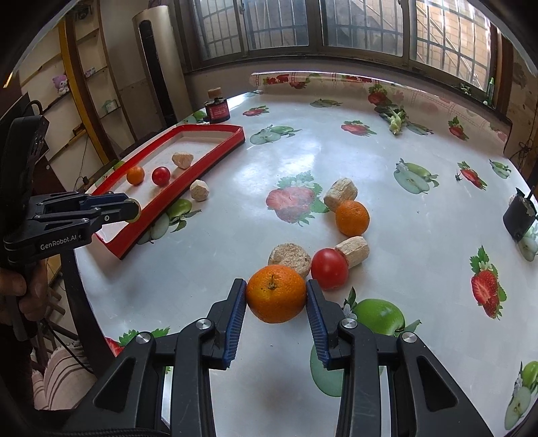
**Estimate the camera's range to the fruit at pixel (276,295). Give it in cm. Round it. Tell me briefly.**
Depth: 10cm.

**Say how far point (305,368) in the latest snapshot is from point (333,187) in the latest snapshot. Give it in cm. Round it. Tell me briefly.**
18cm

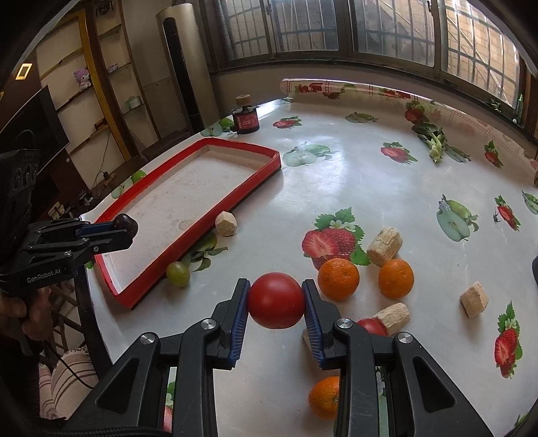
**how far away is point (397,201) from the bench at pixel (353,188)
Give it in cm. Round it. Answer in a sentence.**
It's about 6cm.

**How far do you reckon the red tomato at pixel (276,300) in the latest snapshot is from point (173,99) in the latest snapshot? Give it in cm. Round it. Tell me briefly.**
About 228cm, straight-line.

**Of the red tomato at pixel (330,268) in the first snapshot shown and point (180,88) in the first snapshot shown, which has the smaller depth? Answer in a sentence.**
The red tomato at pixel (330,268) in the first snapshot shown is nearer.

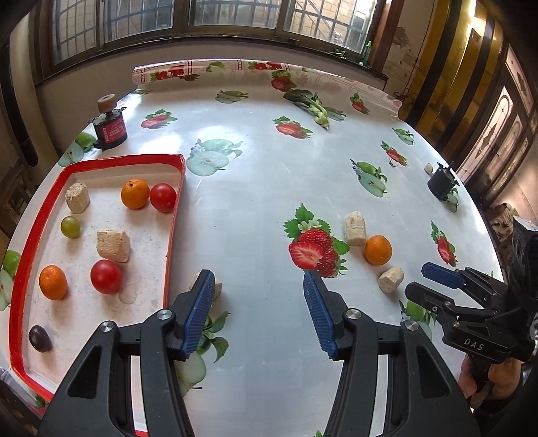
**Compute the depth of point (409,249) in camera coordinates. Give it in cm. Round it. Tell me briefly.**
Around 24cm.

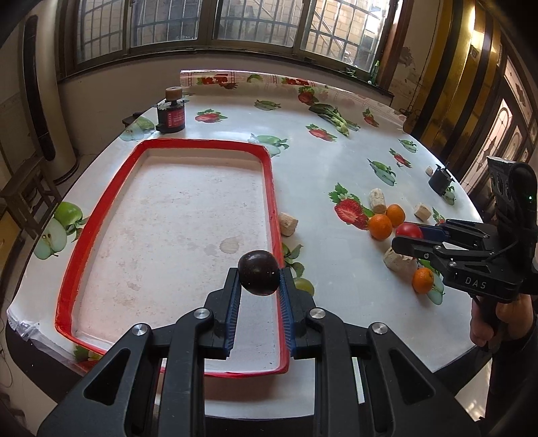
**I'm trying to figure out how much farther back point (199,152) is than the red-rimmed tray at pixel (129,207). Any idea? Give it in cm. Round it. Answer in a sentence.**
Point (199,152) is 8cm farther back.

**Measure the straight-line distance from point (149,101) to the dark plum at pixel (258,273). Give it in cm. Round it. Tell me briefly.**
approx 163cm

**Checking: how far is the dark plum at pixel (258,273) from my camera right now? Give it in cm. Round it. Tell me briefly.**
11cm.

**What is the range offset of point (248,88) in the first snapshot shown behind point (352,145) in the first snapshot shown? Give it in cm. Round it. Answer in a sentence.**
Point (248,88) in the first snapshot shown is 111cm farther back.

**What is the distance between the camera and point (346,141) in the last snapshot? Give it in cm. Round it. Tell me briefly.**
46cm.

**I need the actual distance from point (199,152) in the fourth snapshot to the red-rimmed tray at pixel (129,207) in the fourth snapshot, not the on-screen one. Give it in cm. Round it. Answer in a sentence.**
It's about 14cm.

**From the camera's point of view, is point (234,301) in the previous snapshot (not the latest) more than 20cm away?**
no

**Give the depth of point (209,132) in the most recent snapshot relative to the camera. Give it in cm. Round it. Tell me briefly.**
38cm from the camera.

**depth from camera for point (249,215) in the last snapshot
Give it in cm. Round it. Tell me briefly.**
About 25cm from the camera.

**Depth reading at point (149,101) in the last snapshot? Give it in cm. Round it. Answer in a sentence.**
It's roughly 119cm from the lens.

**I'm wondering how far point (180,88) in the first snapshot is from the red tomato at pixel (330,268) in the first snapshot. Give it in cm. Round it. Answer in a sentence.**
They're about 215cm apart.

